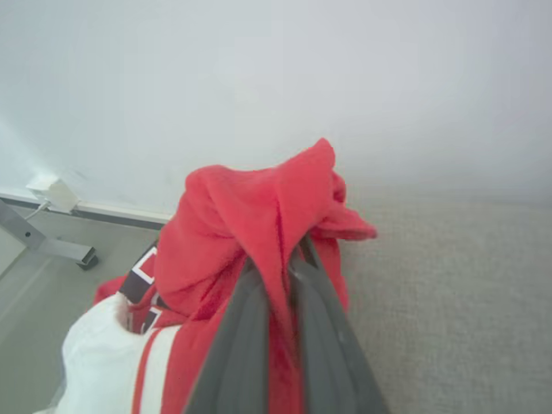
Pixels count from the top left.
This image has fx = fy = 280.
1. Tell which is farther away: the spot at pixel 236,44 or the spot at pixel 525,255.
The spot at pixel 236,44
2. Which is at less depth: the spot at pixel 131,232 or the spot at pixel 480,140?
The spot at pixel 480,140
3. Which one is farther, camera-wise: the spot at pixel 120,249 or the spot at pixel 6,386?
The spot at pixel 120,249
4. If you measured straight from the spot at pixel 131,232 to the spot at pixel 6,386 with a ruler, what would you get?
0.344 metres
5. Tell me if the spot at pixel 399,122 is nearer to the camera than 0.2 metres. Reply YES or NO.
NO
